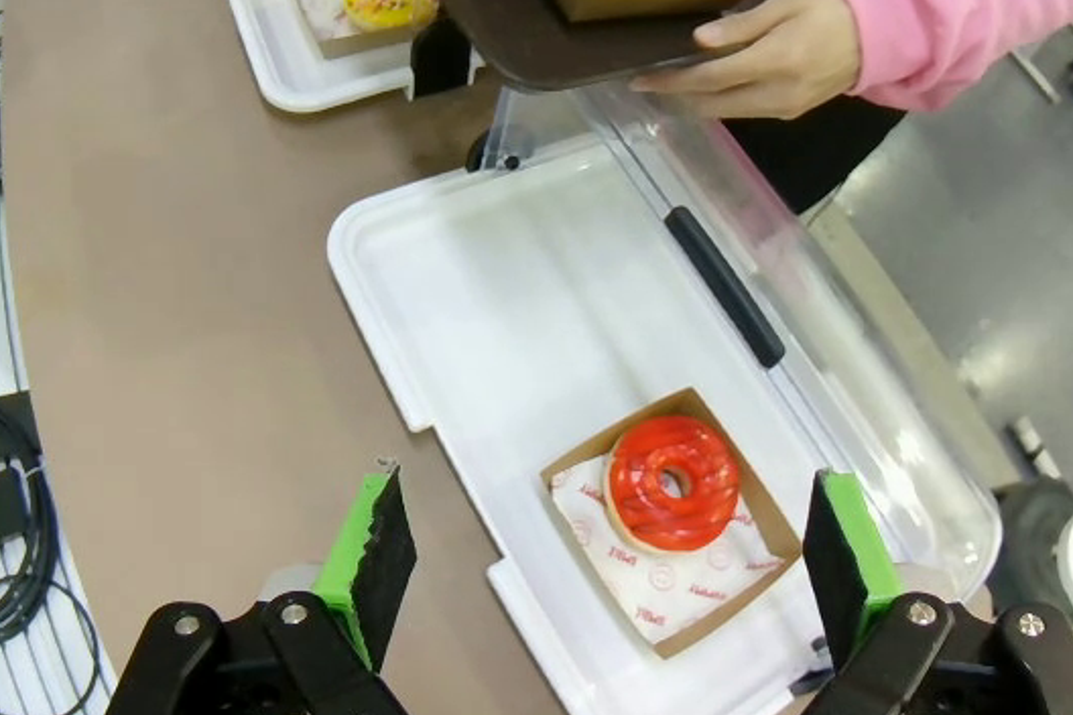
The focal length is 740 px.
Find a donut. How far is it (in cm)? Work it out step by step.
Pixel: (657, 518)
Endpoints: (671, 417), (671, 551)
Size in the image = 551 - 417 = 134 px
Actual size ~ 8.9 cm
Depth = focal length * actual size / size in the image = 740 * 8.9 / 134 = 49.1 cm
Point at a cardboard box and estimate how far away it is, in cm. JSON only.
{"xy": [783, 543], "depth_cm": 47.5}
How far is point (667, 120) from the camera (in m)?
0.436
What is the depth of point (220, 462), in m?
0.435
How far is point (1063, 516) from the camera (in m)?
1.153
